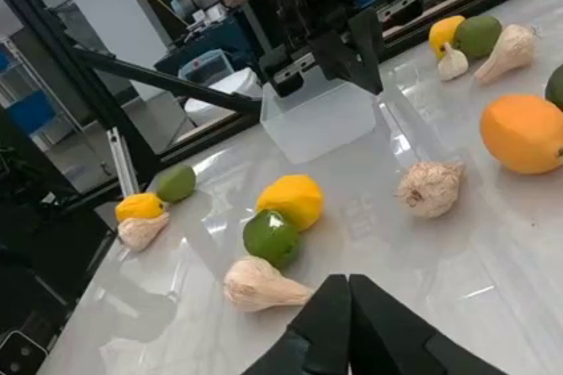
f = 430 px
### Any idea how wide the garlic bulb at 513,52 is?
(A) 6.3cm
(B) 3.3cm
B

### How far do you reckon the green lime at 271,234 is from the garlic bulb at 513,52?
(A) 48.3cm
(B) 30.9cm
B

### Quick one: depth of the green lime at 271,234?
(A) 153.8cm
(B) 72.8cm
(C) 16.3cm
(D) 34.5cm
D

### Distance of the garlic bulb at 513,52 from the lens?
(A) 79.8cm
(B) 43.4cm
B

